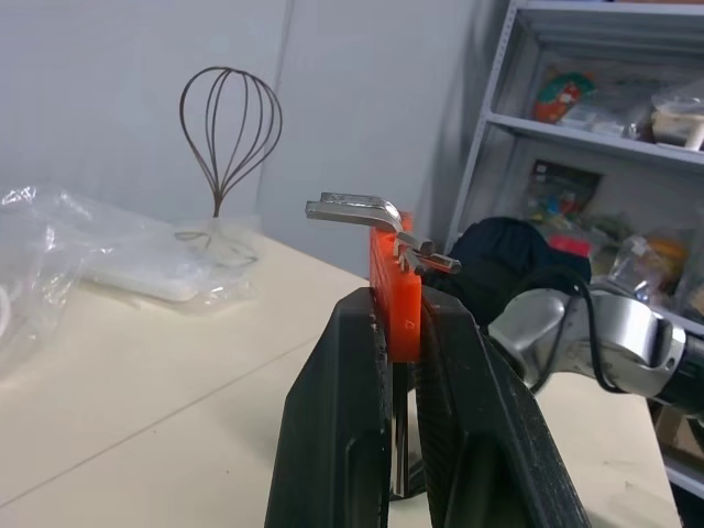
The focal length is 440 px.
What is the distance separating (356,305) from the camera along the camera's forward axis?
8.2cm

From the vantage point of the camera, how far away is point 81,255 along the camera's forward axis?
473mm

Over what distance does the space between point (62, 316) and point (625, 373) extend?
504mm

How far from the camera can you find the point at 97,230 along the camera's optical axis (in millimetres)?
503

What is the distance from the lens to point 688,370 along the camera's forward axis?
0.956ft

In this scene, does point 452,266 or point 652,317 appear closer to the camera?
point 452,266

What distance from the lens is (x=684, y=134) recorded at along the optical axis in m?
1.060

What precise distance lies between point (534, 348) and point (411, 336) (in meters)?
0.260

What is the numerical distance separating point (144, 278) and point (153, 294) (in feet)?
0.069

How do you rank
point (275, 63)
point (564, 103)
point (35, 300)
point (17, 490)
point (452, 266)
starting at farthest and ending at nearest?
point (564, 103), point (275, 63), point (35, 300), point (17, 490), point (452, 266)

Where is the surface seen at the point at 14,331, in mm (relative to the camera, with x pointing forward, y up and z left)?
(360, -56, 288)

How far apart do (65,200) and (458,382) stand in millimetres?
567

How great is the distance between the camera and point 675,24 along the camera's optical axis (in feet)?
3.407

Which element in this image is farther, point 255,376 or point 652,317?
point 255,376

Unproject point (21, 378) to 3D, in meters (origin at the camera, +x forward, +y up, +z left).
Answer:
(0.342, -0.091, 0.269)

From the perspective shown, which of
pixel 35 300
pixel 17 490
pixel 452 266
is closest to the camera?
pixel 452 266

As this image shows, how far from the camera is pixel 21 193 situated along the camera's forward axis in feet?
1.573

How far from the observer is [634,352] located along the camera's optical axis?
0.290 m

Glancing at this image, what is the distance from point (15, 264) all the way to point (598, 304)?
50.8cm

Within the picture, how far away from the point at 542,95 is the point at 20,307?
143.7 cm

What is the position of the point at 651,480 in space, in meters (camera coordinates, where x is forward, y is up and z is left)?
(0.414, -0.208, -0.288)

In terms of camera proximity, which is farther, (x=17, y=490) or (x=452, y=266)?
(x=17, y=490)

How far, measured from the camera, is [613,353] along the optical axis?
297 mm
